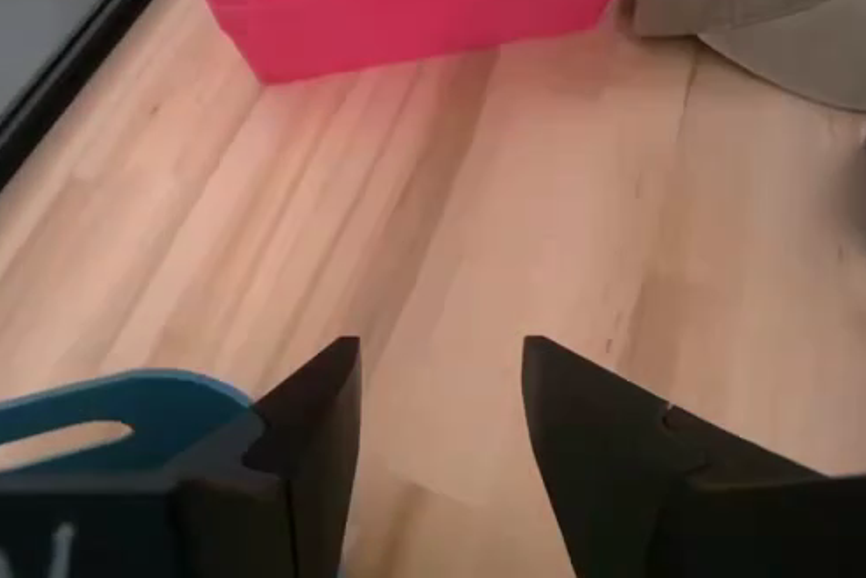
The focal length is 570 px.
L/R of the pink bin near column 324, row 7 w.r.t. gripper: left
the beige hat distance from fingertips: 0.366 m
forward end effector travel left to the pink bin: 0.267 m
